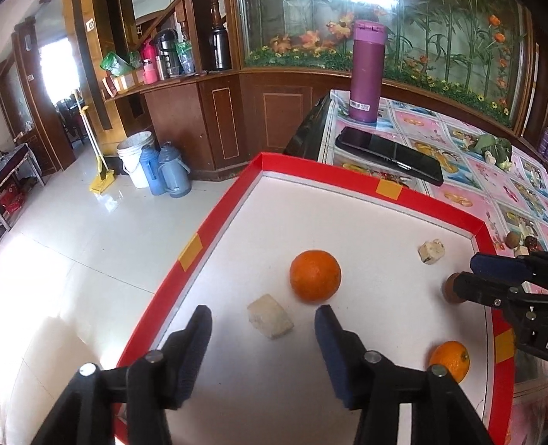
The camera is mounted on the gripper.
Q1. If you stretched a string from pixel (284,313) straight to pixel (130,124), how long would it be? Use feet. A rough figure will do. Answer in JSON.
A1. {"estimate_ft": 7}

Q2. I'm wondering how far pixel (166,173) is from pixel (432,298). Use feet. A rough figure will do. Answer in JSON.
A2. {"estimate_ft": 5}

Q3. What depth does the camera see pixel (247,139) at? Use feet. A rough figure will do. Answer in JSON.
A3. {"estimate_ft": 5}

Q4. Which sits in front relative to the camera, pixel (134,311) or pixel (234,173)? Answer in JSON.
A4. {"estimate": "pixel (134,311)"}

